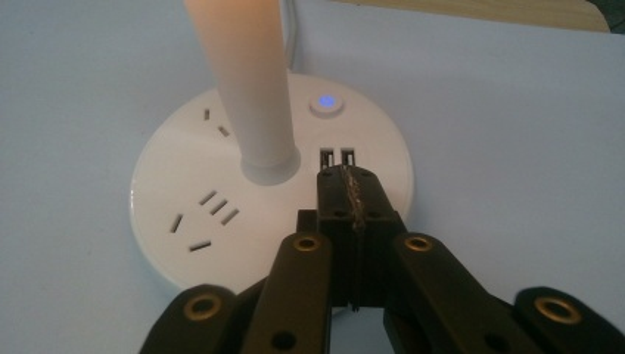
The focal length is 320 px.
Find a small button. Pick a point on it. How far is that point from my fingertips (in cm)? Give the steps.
Where the fingertips would meet: at (337, 195), depth ≈ 11.2 cm
Small button: at (326, 103), depth ≈ 14.7 cm
Ahead = object depth - fingertip depth = 14.7 - 11.2 = 3.5 cm
Right of the fingertips ≈ -0.2 cm
Down from the fingertips ≈ -4.0 cm
Distance = sqrt(ahead^2 + right^2 + down^2) = sqrt(3.5^2 + (-0.2)^2 + (-4.0)^2) = 5.3 cm
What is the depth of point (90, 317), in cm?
12.6
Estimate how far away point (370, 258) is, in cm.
7.8
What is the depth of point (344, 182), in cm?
9.4
